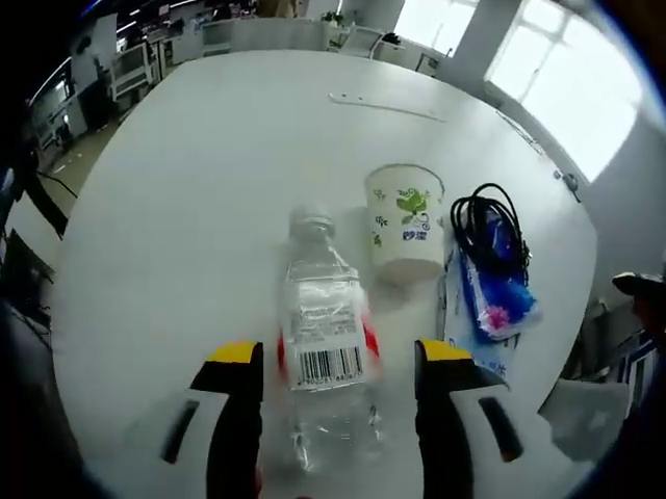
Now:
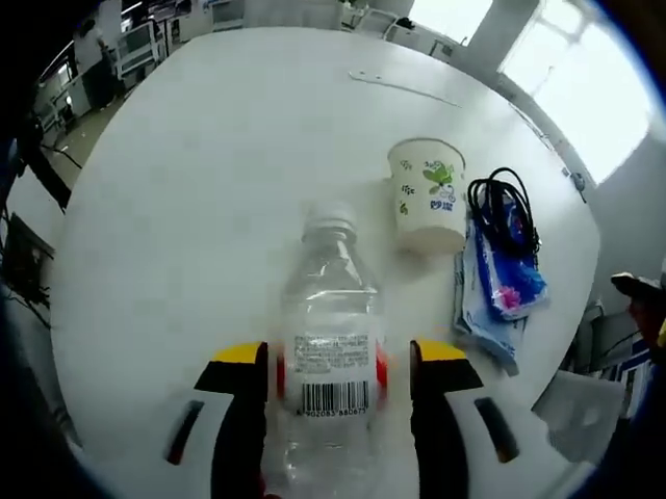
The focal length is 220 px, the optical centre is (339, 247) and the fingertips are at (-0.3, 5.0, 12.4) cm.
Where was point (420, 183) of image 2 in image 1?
[394, 213]
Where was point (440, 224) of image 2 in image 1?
[413, 255]
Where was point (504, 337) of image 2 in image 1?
[493, 358]
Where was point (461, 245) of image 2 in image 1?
[442, 271]
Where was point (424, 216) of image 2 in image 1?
[396, 248]
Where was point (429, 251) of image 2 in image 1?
[406, 280]
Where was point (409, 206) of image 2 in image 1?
[382, 238]
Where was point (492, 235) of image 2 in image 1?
[477, 255]
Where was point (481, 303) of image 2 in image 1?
[466, 327]
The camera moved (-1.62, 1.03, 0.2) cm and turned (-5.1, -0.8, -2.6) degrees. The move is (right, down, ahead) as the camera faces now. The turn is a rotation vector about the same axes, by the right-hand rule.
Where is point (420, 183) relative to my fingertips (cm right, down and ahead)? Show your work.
In image 1: (394, 213)
Lens distortion: too large to triangulate
Depth ≈ 14.3 cm
Right of the camera ≈ 5.7 cm
Down from the camera ≈ -4.5 cm
From the fingertips = (right, down, depth) − fingertips = (5.7, -4.5, 14.3) − (-0.3, 5.0, 12.4) = (6.0, -9.5, 1.9) cm
Between the fingers? no
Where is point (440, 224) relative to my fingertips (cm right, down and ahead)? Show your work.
In image 1: (413, 255)
Lens distortion: too large to triangulate
Depth ≈ 13.2 cm
Right of the camera ≈ 6.6 cm
Down from the camera ≈ -1.5 cm
From the fingertips = (right, down, depth) − fingertips = (6.6, -1.5, 13.2) − (-0.3, 5.0, 12.4) = (6.9, -6.5, 0.8) cm
Between the fingers? no
